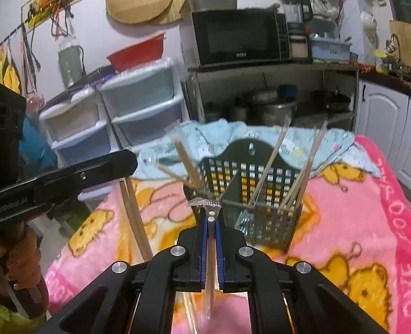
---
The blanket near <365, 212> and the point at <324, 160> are 184 mm apart.
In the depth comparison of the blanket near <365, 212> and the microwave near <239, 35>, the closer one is the blanket.
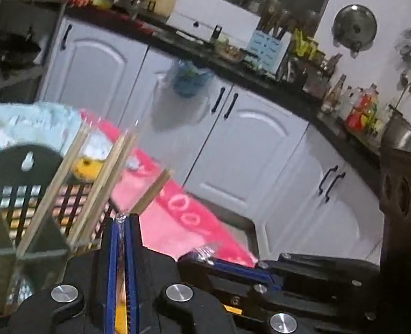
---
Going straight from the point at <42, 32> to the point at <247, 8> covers 1198 mm.
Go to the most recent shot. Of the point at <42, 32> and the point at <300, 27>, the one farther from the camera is the point at <300, 27>.
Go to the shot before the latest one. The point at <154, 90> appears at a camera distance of 718 mm.
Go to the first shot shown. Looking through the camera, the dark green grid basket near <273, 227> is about 247 mm away.
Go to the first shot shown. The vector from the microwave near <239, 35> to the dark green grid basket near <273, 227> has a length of 755 mm.
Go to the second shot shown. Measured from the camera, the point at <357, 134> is 1257 mm away.
